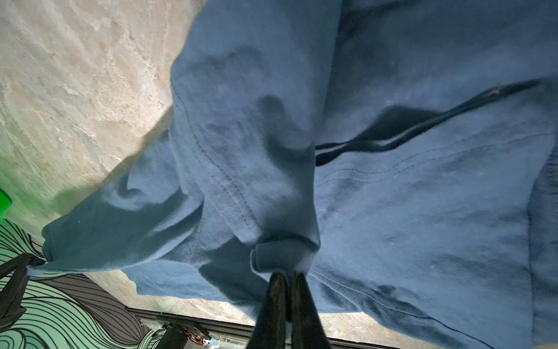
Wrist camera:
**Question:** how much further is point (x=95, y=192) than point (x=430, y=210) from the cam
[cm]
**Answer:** ~14.1 cm

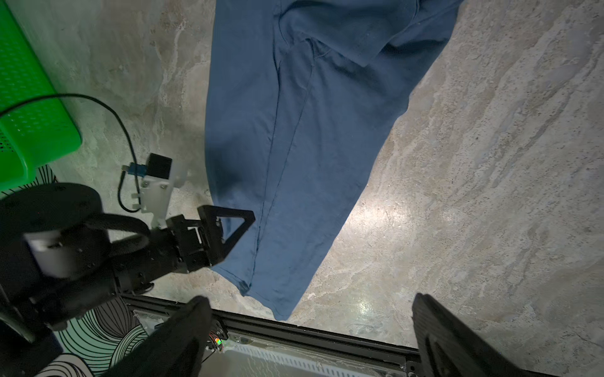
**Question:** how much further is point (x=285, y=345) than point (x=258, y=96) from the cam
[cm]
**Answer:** ~19.9 cm

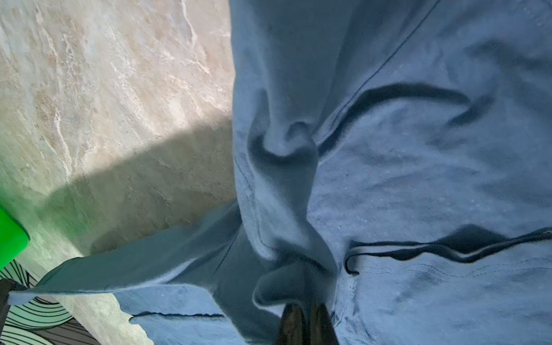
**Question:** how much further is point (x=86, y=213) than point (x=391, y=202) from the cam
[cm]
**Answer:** ~19.8 cm

